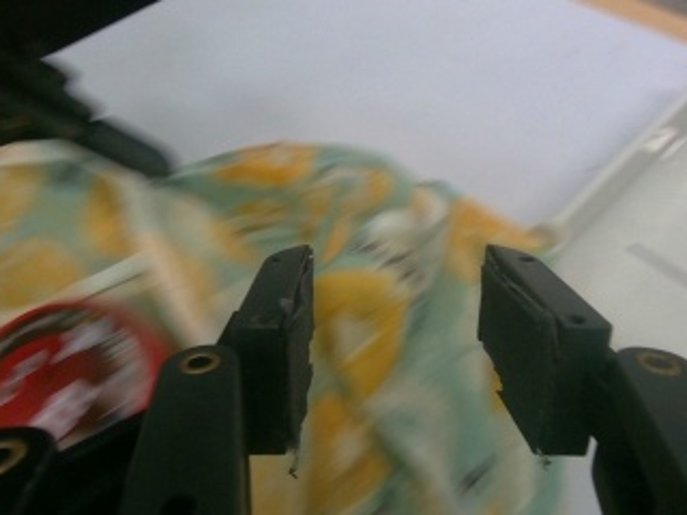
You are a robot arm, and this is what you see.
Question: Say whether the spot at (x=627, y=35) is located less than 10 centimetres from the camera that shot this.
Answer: No

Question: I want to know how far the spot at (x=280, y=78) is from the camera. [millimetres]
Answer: 319 millimetres

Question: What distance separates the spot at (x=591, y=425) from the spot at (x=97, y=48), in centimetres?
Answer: 41.9 centimetres

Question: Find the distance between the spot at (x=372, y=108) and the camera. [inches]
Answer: 11.5 inches

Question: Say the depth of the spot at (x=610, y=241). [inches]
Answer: 8.6 inches

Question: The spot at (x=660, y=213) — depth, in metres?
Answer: 0.223 metres

